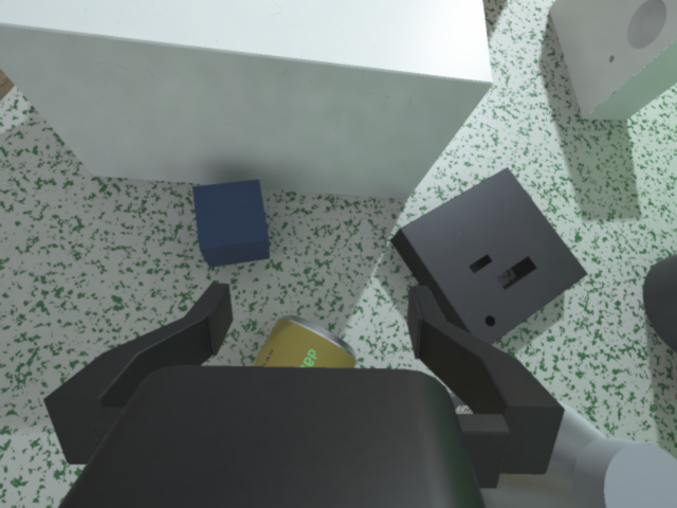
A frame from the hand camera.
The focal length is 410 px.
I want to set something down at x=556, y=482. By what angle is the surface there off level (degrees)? 66 deg
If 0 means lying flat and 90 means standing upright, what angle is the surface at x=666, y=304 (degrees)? 88 deg
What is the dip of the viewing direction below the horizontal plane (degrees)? 71 deg
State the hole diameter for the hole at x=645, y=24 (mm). 32 millimeters
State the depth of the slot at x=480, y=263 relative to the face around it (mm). 12 millimeters
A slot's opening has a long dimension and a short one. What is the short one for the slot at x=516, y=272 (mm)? 10 millimeters
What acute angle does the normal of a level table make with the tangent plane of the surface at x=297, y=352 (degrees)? 74 deg
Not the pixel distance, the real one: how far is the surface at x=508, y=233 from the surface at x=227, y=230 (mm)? 190 millimeters
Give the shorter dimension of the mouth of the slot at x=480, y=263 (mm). 6 millimeters
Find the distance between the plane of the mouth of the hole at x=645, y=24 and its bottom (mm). 12 millimeters
